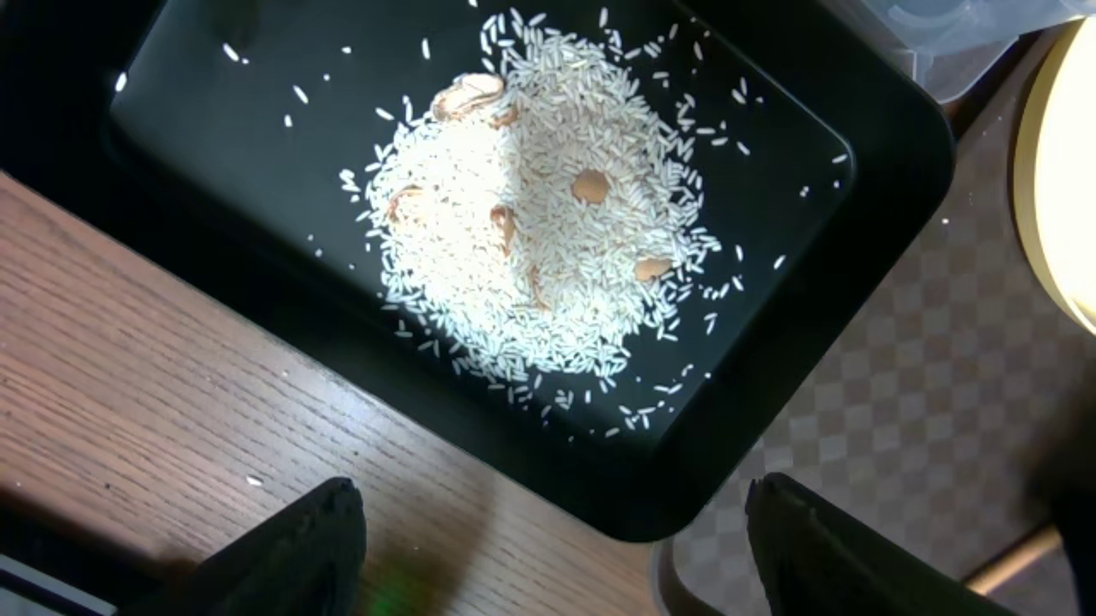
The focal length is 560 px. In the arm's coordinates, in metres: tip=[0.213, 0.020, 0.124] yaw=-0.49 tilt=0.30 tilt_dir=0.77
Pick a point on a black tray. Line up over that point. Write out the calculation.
Black tray: at (237, 173)
Where the gripper would land: (519, 336)
Gap right in the picture: about -0.106 m
Gap up in the picture: about 0.063 m
Picture right, in the arm's axes = (cos(yaw), sin(yaw)) = (cos(-0.49), sin(-0.49)) = (0.882, -0.471)
Picture up, in the arm's axes = (-sin(yaw), cos(yaw)) = (0.471, 0.882)
Move = gap right * picture right + gap up * picture up = -0.106 * (0.882, -0.471) + 0.063 * (0.471, 0.882) = (-0.064, 0.105) m
New position = tip + move = (0.213, 0.020) + (-0.064, 0.105) = (0.149, 0.125) m
Distance to move = sqrt((-0.064)^2 + 0.105^2) = 0.123 m
Already lined up (within 0.02 m)? 0.123 >= 0.02, so no
